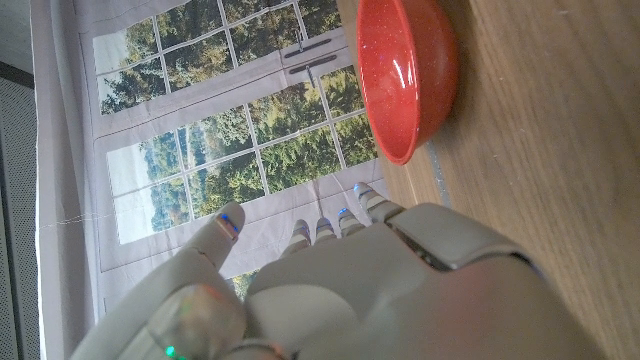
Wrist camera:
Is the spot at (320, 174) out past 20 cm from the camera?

yes

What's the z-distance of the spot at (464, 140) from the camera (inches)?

The distance from the camera to the spot at (464, 140) is 8.0 in.

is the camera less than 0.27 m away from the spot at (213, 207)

no

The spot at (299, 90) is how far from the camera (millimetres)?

In camera coordinates, the spot at (299, 90) has a depth of 566 mm.

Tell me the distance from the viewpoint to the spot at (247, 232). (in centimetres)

The distance from the camera to the spot at (247, 232) is 53.4 cm.

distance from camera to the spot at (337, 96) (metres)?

From the lens, the spot at (337, 96) is about 0.556 m away.

